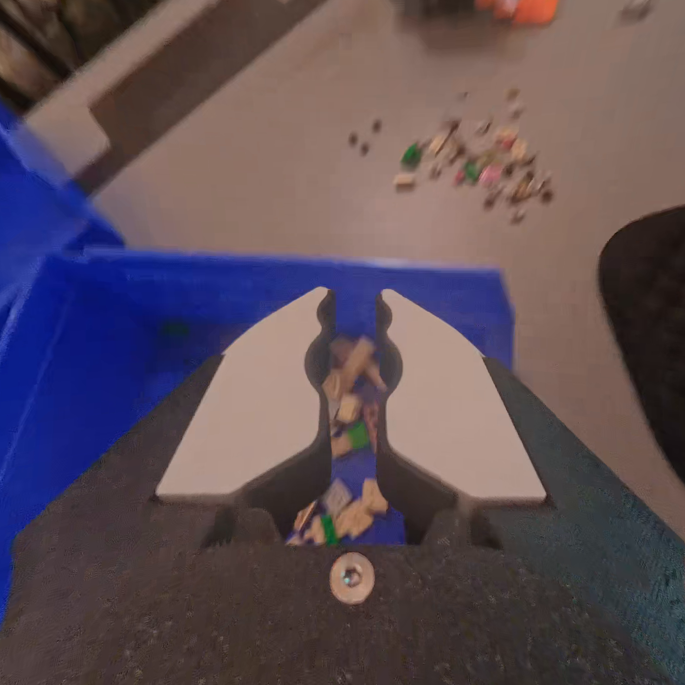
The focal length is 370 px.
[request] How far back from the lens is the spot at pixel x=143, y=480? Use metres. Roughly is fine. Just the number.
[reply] 0.07
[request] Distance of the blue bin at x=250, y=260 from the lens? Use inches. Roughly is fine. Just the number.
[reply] 8
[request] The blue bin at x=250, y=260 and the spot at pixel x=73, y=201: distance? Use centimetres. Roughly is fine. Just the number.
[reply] 21
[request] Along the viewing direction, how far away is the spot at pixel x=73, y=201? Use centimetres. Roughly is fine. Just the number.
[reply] 31
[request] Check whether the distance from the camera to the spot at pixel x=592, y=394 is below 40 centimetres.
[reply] yep
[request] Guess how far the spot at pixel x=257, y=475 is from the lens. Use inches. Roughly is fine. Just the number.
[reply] 3
